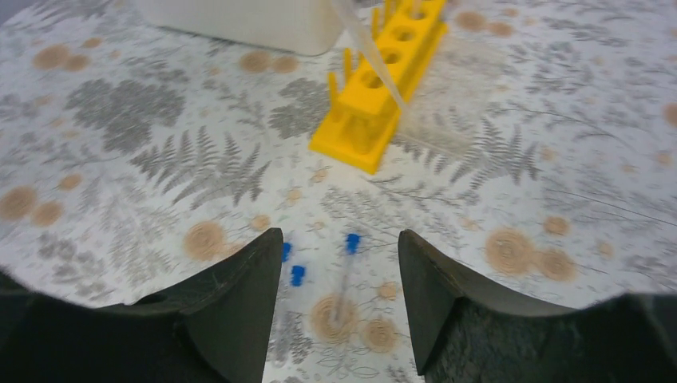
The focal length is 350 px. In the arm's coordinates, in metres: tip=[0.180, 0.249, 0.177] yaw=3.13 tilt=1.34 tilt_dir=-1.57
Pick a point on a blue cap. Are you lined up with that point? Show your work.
Blue cap: pixel (297, 269)
Where the gripper would land if lowered vertically: (354, 304)
Gap right in the picture ≈ -0.050 m
Gap up in the picture ≈ 0.030 m
Picture right, in the arm's axes = (cos(yaw), sin(yaw)) = (cos(3.13), sin(3.13)) = (-1.000, 0.012)
Picture up, in the arm's axes = (-sin(yaw), cos(yaw)) = (-0.012, -1.000)
Move = gap right × picture right + gap up × picture up = -0.050 × (-1.000, 0.012) + 0.030 × (-0.012, -1.000) = (0.050, -0.031) m
New position = tip + move = (0.180, 0.249) + (0.050, -0.031) = (0.230, 0.218) m
Distance to move = √(0.050² + (-0.031)²) = 0.059 m
Lined up (within 0.02 m)? 0.059 ≥ 0.02, so no
